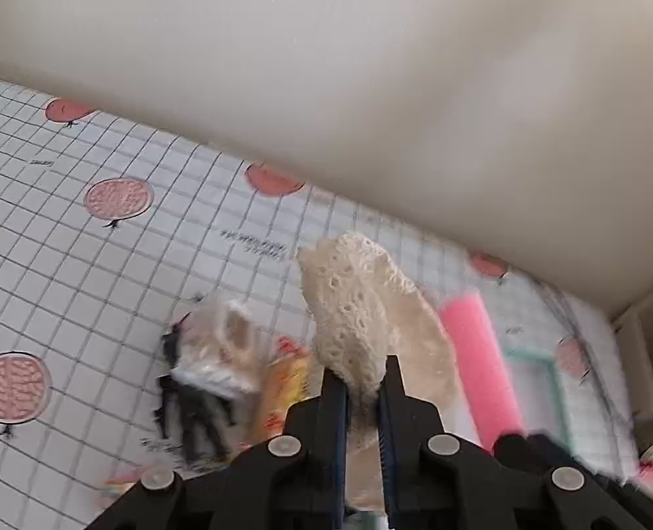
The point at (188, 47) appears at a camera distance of forty-two centimetres.
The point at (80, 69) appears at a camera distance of forty-four centimetres.
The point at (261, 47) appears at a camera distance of forty-one centimetres.
